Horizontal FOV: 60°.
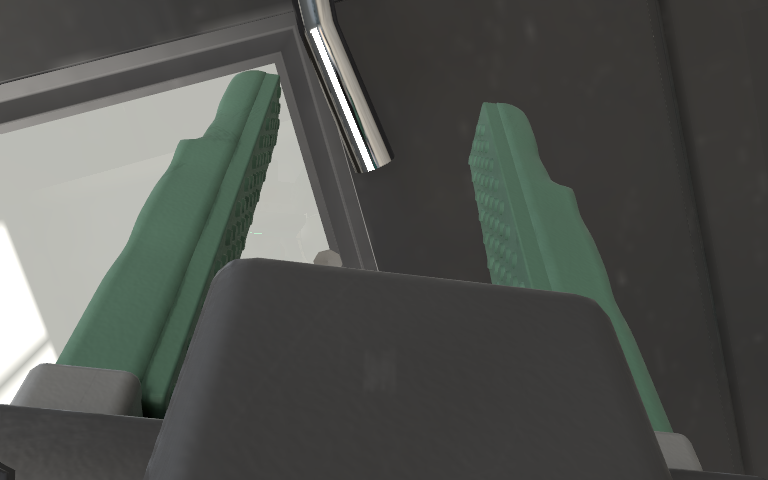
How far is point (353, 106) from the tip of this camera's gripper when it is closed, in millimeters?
86

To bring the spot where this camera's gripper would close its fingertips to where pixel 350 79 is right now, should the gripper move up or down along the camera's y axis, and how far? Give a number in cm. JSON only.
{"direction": "up", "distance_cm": 2.9}

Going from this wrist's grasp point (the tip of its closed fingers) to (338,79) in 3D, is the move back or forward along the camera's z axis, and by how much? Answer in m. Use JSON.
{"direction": "forward", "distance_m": 0.080}

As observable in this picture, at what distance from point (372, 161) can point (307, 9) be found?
2.36 inches

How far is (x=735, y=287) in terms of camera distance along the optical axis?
37.9 cm

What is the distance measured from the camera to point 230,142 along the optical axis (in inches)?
5.02

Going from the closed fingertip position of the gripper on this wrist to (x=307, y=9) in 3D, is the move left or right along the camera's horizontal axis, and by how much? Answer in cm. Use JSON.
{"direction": "left", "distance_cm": 2.6}

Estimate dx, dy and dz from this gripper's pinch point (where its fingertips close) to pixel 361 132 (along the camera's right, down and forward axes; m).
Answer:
(-0.007, -0.011, 0.086)

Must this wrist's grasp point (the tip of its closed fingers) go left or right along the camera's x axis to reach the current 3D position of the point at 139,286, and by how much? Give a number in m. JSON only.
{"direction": "left", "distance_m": 0.032}

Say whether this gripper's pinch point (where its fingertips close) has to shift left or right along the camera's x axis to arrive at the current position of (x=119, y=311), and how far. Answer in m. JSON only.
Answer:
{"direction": "left", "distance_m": 0.034}

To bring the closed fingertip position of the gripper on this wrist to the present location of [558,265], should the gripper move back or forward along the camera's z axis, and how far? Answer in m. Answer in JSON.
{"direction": "back", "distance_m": 0.057}

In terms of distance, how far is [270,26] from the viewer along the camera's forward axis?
301mm

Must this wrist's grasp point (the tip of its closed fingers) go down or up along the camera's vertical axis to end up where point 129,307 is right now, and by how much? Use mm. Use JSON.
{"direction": "down", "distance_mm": 39}

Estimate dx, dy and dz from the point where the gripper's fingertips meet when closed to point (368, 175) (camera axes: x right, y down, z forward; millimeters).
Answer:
(-6, -1, 151)

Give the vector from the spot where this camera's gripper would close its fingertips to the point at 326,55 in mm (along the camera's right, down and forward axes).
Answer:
(-20, -37, 77)

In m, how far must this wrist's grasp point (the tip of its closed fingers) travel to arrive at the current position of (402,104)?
0.15

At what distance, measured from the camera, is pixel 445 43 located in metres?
0.32

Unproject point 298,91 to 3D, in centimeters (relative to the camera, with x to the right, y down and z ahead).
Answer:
(-4.0, -7.0, 31.4)
